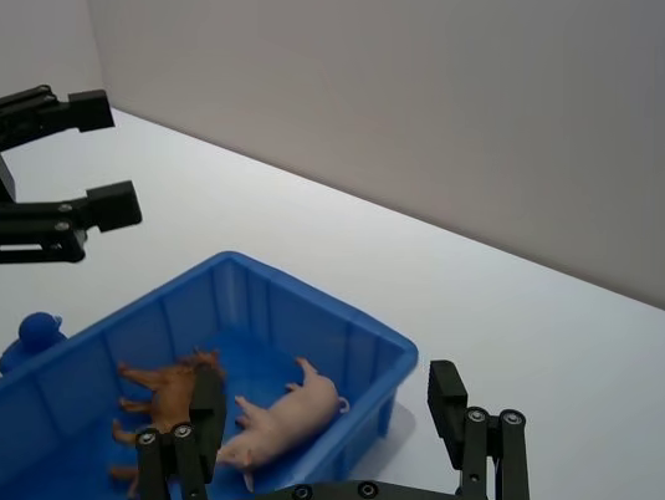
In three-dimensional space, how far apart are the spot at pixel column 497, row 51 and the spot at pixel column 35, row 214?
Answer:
42.0 cm
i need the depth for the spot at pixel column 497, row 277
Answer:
49.2 cm
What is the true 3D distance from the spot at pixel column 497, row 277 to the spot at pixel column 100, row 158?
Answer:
56.7 cm
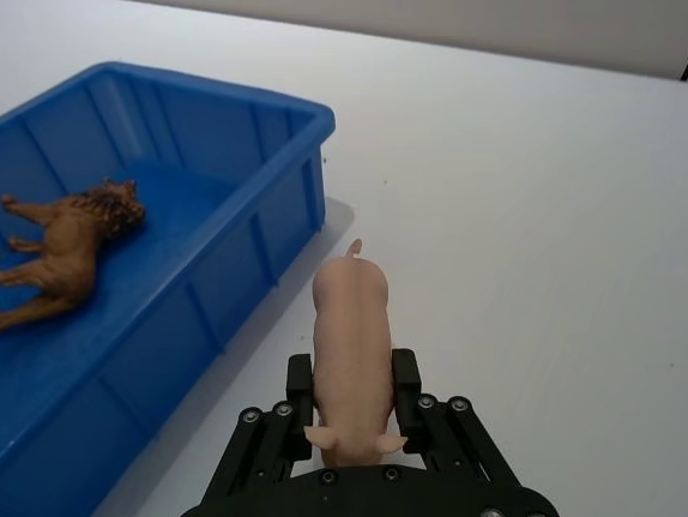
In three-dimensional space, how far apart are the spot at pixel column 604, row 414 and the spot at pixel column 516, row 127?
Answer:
22.3 cm
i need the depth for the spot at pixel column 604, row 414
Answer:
20.2 cm
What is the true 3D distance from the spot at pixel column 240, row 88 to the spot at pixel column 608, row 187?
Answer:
23.6 cm
